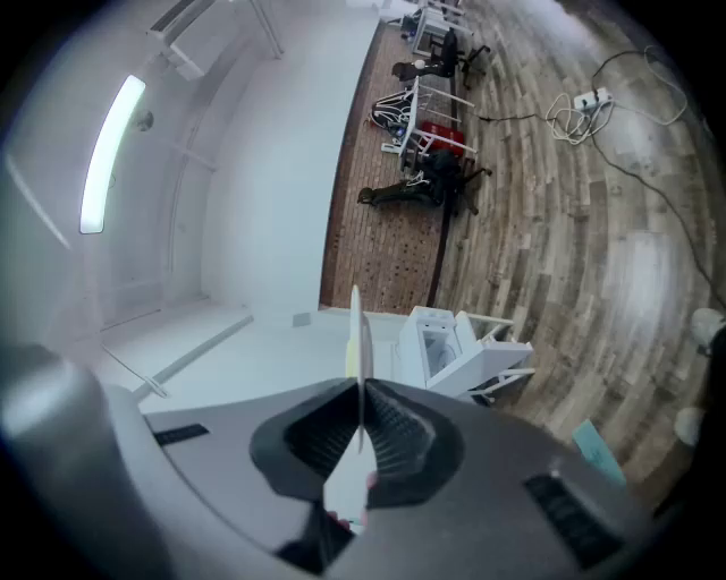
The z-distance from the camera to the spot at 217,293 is 178 centimetres.
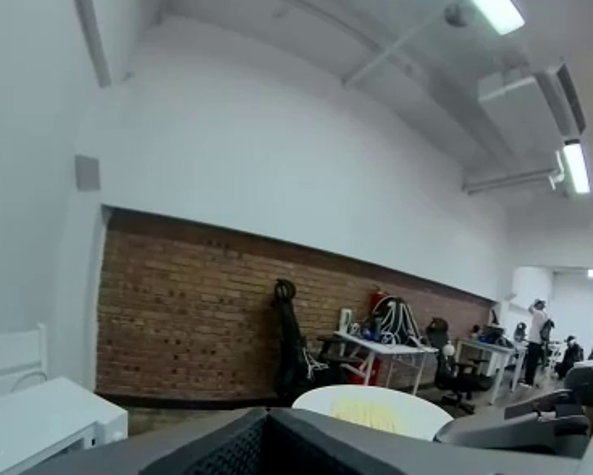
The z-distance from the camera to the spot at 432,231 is 273 centimetres.
